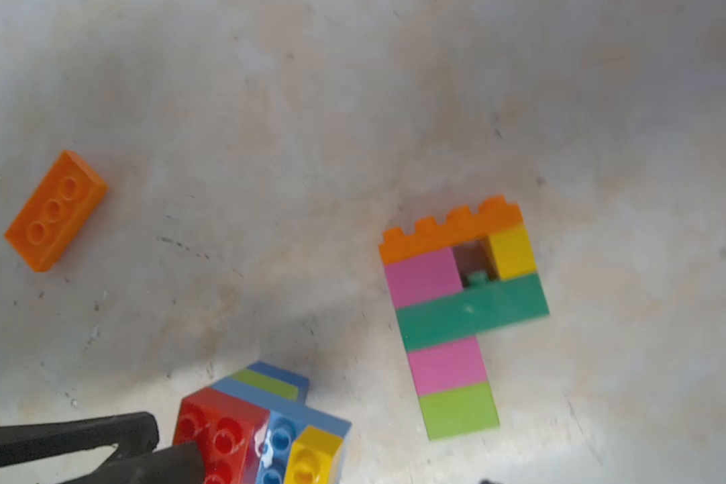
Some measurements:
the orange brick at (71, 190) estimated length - 6.6 cm
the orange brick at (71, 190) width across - 3.7 cm
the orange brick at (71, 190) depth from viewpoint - 26.7 cm
